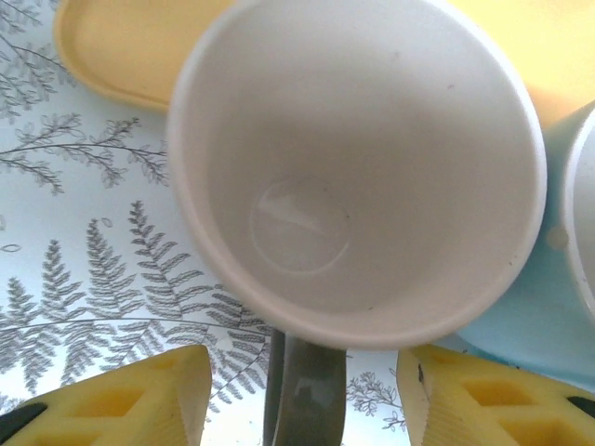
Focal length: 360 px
Is the light blue mug at 557,279 sitting left or right of the fingertips?

Relative to the end effector, the light blue mug at 557,279 falls on the right.

left or right of the jaws: the yellow tray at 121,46

The side of the gripper that the yellow tray is on is the left.

Given the wrist camera frame, should the end effector be moved up or down to point directly at the white mug at 353,168?

To point right at the white mug at 353,168, the image-frame shift for the gripper is up.

The white mug at 353,168 — left of the gripper or not? (yes/no)

no

how far forward along the approach axis is the white mug at 353,168 relative to the finger tips
Answer in inches. No need to be exact.

Counting only the direction the gripper points, the white mug at 353,168 is ahead of the jaw tips by 2 inches.

How far ahead of your fingertips is the yellow tray, counting only the way the gripper faces (inches)? No need to be exact.

Looking down the gripper's axis, the fingertips are behind the yellow tray by 5 inches.

